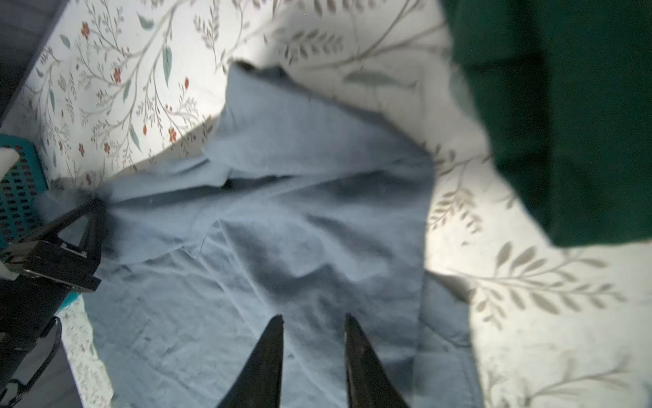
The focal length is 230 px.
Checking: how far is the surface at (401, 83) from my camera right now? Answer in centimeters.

It's 12.9 centimeters away.

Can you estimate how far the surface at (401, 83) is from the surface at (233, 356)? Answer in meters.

Close to 0.266 meters.

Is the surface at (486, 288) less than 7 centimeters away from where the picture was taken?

No.

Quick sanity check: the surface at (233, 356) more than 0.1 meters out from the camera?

Yes.

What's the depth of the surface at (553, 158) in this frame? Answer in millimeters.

The camera is 80 millimeters from the surface at (553, 158).

